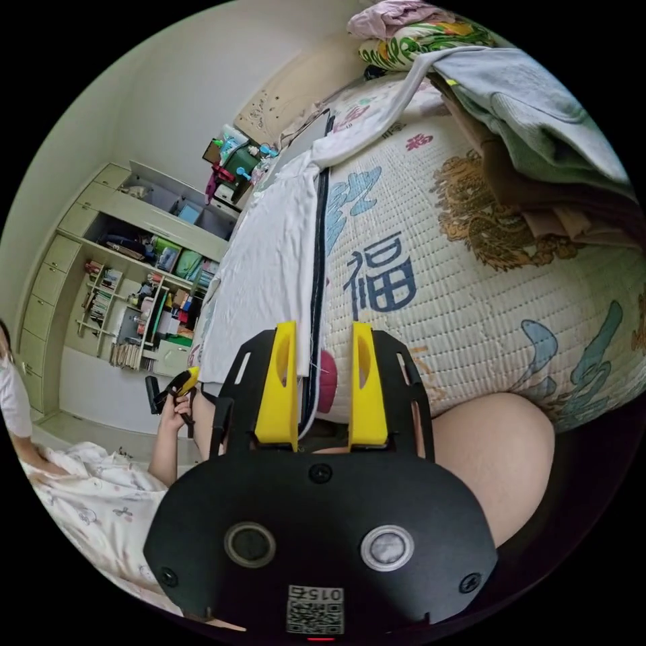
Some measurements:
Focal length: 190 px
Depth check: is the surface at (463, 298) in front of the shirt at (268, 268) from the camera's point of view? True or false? True.
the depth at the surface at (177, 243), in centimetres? About 206 cm.
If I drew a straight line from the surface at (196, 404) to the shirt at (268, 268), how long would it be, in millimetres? About 509 mm.
